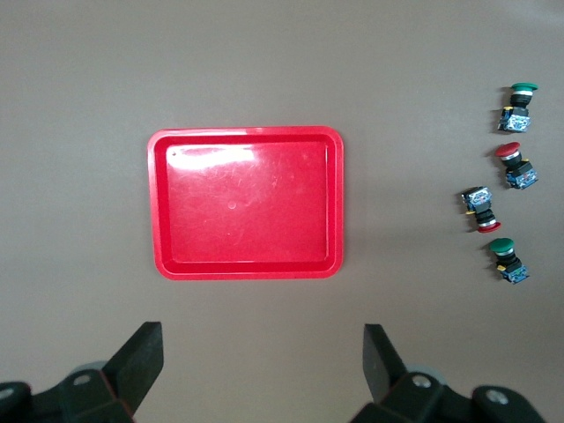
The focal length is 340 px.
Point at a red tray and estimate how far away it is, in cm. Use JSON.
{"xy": [247, 207], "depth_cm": 62.0}
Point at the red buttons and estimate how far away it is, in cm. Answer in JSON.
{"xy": [478, 209], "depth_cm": 59.6}
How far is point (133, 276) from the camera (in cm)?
64.0
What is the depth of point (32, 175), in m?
0.613
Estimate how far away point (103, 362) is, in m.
0.665
